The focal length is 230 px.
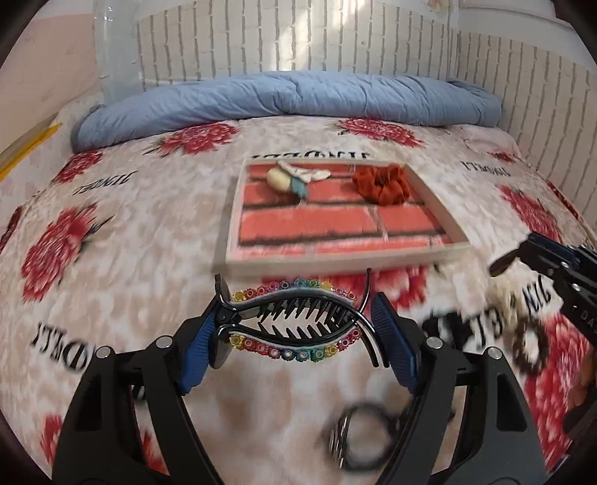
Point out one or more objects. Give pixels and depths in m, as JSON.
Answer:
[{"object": "rust scrunchie", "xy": [382, 183], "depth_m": 0.370}, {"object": "cream clip", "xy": [287, 179], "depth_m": 0.349}, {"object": "brick-patterned tray", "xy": [258, 261], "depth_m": 0.242}, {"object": "bed", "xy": [123, 238], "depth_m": 0.293}]

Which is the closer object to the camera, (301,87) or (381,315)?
(381,315)

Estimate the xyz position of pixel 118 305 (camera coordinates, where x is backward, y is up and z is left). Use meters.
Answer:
(-0.212, -0.085, 0.224)

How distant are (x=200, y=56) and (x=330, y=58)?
0.659 m

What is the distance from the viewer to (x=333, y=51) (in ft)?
2.897

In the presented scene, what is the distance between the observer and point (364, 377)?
17.8 centimetres

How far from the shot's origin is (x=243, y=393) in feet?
0.547

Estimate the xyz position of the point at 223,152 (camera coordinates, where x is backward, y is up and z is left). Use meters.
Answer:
(-0.510, 0.206, 0.181)

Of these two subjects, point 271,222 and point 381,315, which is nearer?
point 381,315

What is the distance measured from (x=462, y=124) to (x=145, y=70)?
155.9 centimetres

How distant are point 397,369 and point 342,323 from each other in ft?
0.105

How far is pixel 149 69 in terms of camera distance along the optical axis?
773 mm

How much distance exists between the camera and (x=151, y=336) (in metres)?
0.194

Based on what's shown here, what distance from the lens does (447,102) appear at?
0.678 m

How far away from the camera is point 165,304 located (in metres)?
0.224

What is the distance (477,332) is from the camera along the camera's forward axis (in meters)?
0.199

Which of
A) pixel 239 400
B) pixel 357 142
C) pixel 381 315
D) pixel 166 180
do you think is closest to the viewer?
pixel 381 315

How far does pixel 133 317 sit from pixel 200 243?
0.450 ft
